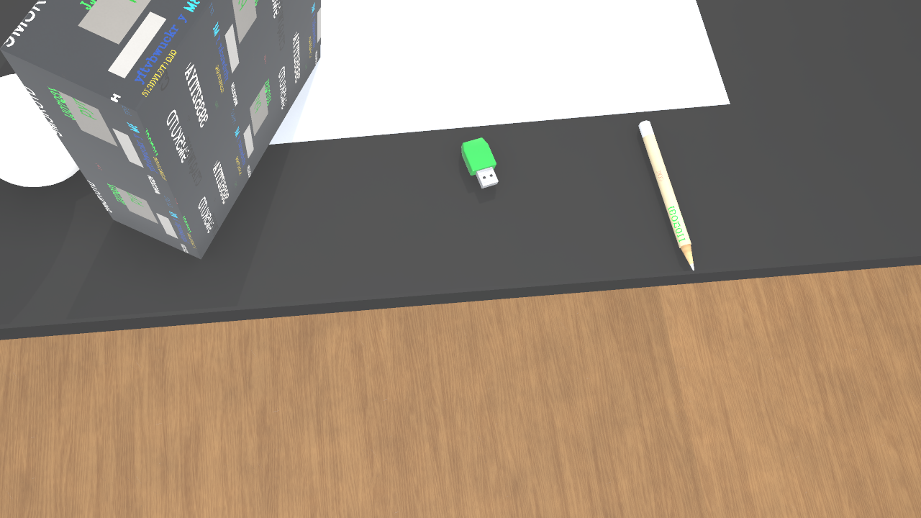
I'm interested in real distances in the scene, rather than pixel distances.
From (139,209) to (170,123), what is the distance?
109mm

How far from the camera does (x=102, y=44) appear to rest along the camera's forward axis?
316 millimetres

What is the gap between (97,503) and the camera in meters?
1.15

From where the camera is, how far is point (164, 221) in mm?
438

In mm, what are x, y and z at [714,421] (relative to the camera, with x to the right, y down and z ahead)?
(452, 289, 1365)

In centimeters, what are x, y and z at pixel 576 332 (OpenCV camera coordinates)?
(20.9, 13.1, 137.5)

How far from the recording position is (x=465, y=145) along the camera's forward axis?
1.748 ft

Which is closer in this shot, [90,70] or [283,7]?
[90,70]

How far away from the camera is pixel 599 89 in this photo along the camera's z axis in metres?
0.58

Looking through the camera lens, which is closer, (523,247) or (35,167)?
(35,167)

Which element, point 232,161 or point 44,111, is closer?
point 44,111

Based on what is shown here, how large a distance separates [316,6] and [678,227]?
0.29 metres

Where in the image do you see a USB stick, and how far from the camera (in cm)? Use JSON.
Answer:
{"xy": [480, 161], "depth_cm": 53.0}

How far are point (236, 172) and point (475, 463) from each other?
903mm

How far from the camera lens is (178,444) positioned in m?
1.20

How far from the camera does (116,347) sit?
4.032 ft

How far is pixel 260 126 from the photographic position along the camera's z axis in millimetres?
479

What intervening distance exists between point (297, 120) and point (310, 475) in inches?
32.67
